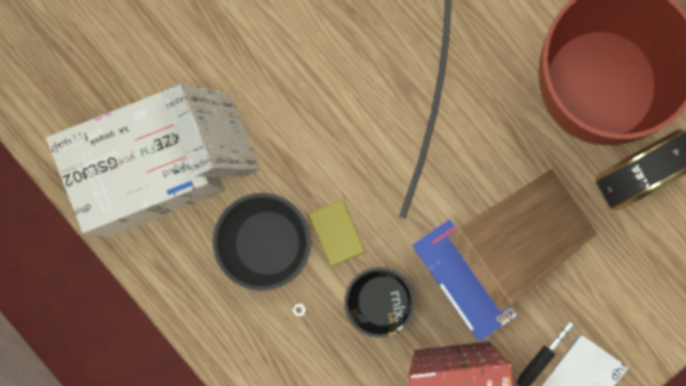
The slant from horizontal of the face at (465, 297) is 0°.
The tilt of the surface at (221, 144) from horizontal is 74°.
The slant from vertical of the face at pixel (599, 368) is 70°.
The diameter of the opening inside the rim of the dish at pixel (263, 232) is 7.6 cm.
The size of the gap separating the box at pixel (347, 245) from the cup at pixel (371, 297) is 2.1 cm.
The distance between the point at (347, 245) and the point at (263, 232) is 7.5 cm.
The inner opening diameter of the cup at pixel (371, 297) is 5.3 cm.
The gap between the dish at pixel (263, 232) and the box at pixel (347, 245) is 0.8 cm.
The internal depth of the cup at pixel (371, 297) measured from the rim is 5.6 cm.
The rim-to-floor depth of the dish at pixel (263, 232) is 2.8 cm.
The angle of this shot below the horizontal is 82°.
